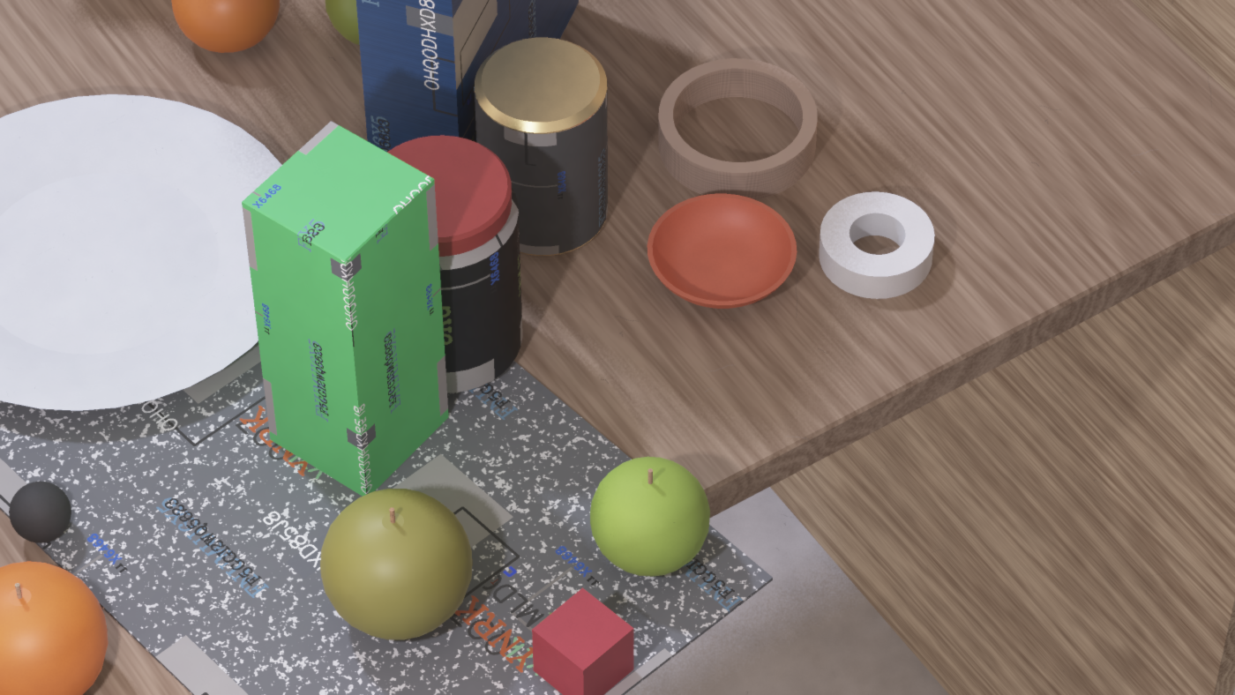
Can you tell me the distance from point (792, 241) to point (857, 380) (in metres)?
0.09

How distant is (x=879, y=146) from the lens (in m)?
2.10

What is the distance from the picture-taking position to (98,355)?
1989 mm

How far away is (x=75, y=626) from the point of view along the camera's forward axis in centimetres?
180.2

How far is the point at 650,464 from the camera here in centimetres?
187.3

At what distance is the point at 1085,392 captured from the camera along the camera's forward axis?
2451 mm

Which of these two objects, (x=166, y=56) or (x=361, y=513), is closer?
(x=361, y=513)

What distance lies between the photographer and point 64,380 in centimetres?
196.9

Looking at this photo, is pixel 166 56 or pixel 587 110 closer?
pixel 587 110

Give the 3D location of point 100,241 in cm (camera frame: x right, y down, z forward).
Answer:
(-29.6, -6.1, 204.6)

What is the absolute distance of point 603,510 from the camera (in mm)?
1866

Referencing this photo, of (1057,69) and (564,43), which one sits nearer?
(564,43)

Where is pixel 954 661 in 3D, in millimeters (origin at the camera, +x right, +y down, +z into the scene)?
(268, 249, 2837)

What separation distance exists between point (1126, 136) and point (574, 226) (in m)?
0.34

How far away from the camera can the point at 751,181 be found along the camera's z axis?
2062 mm

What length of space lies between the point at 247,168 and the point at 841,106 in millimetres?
354

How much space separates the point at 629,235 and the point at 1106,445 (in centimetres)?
53.5
